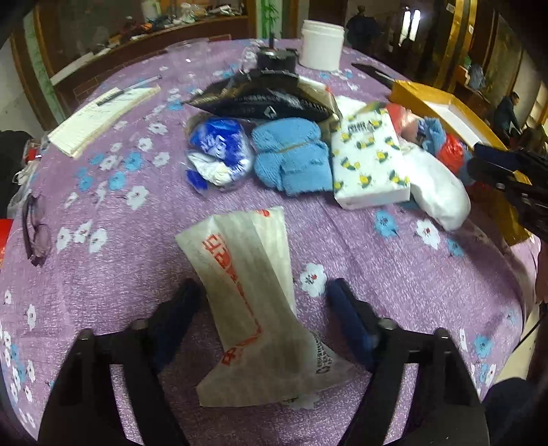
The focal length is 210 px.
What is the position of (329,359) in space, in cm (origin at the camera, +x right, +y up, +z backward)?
(3.2, -6.4, -8.2)

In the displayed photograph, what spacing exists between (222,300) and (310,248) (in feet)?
0.205

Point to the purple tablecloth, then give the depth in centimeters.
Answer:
[103, 274], 11.7 centimeters

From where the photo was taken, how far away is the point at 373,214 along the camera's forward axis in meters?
0.145

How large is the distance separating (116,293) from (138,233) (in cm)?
4.7

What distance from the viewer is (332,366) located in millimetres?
81

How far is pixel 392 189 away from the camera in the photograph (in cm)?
11.4

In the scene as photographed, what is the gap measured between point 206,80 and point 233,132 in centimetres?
22.9

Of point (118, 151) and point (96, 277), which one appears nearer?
point (96, 277)

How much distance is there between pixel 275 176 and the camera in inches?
5.52

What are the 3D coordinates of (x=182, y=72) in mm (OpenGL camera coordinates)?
(-163, 306, -322)

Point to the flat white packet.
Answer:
[255,292]

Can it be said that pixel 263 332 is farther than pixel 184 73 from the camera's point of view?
No

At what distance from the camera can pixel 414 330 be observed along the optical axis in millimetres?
98

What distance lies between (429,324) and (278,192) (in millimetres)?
148

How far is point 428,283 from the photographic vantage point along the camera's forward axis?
0.114m

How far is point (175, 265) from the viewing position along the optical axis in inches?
4.90

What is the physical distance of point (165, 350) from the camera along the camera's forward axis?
0.214 feet

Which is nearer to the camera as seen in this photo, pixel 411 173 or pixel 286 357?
pixel 286 357
